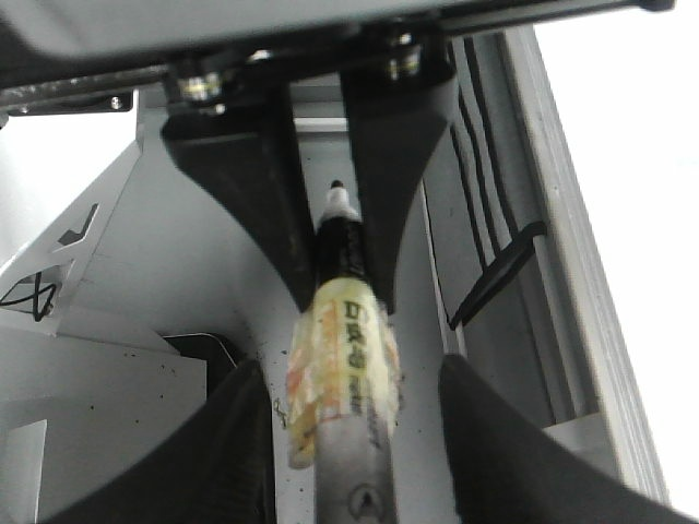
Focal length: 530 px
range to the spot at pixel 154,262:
46.7 in
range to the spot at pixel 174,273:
46.4 in
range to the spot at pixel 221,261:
47.2 in
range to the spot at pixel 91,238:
18.8 in
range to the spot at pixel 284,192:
4.6 in
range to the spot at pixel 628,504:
2.5 in
